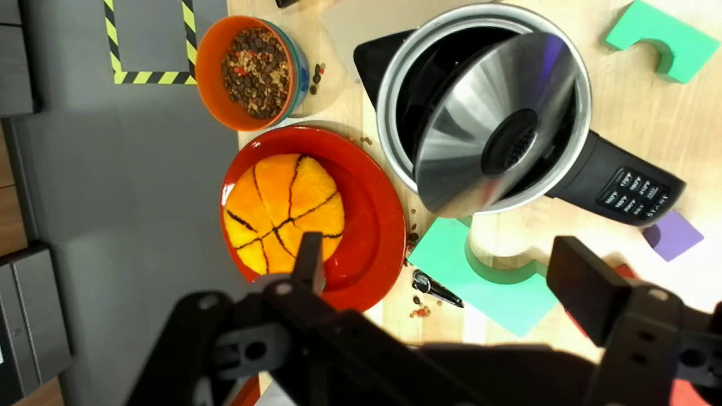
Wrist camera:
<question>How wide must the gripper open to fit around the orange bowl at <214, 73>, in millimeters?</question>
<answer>125 mm</answer>
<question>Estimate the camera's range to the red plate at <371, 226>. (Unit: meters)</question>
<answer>0.506 m</answer>
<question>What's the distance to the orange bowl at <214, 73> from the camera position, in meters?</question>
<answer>0.476 m</answer>
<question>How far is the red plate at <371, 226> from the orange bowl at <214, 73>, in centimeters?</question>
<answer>25.6 cm</answer>
